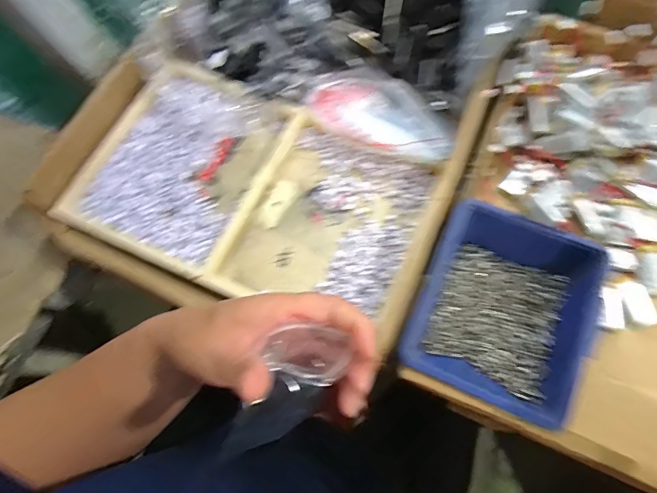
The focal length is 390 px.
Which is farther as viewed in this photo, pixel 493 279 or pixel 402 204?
pixel 402 204

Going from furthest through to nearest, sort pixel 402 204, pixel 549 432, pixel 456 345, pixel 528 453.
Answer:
1. pixel 528 453
2. pixel 402 204
3. pixel 456 345
4. pixel 549 432

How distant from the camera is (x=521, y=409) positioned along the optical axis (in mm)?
263

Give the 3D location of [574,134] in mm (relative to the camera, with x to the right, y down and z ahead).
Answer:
(228, -103, 335)

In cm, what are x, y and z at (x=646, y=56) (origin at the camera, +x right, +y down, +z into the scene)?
(28.6, -17.1, 31.9)

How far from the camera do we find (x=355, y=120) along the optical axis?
0.385 m

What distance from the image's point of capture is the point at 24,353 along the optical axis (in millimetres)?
392

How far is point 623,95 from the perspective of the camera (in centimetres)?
33.1

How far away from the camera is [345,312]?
8.68 inches

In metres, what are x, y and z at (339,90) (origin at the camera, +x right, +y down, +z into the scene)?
(0.012, -0.154, 0.382)

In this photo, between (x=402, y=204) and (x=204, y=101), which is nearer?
(x=402, y=204)

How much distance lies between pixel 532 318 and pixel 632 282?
97 millimetres

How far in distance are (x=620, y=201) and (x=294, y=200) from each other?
30.4cm

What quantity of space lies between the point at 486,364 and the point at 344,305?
15.3cm

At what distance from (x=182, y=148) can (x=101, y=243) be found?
0.119 m

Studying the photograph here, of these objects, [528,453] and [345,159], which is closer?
[345,159]

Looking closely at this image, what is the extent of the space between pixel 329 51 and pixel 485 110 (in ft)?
0.544

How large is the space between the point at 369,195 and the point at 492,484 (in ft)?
2.917

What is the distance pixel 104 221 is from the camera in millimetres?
385

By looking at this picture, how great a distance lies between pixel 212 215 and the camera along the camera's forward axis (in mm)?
386

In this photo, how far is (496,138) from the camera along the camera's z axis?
35.6cm

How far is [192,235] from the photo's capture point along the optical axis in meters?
0.378

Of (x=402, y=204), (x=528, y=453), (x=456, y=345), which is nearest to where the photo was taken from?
(x=456, y=345)
